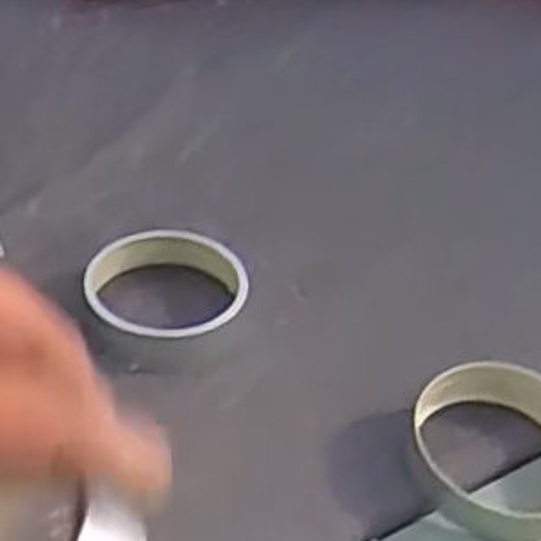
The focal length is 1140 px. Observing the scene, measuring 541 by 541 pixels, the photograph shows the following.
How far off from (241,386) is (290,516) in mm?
60

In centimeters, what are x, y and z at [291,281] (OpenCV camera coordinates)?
(0.9, 0.5, 48.3)

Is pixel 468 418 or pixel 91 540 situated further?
pixel 468 418

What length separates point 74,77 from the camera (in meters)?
0.590

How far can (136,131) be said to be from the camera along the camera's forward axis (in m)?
0.531

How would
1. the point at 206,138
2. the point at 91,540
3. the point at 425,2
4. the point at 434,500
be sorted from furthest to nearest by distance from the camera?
the point at 425,2, the point at 206,138, the point at 434,500, the point at 91,540

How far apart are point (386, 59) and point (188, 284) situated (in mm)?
185

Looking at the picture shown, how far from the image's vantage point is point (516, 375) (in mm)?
423

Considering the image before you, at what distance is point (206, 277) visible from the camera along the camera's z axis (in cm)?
47.7

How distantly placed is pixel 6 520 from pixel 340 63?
365mm

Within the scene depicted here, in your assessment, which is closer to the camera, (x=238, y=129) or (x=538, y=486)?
(x=538, y=486)

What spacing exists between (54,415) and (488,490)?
0.772 ft

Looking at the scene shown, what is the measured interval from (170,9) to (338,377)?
0.882 ft

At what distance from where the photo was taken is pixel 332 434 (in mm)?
414

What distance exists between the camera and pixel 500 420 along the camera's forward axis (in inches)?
16.77

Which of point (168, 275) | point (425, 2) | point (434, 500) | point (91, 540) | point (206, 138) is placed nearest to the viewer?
point (91, 540)

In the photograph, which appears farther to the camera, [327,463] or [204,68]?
[204,68]

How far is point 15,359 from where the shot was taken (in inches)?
8.45

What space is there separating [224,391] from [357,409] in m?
0.050

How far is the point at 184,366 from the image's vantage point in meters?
0.432

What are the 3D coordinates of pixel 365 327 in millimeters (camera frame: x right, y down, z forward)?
(37, 23, 460)

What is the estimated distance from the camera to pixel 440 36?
0.612 m

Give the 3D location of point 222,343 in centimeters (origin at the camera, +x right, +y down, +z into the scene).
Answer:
(-1.8, 2.8, 43.6)
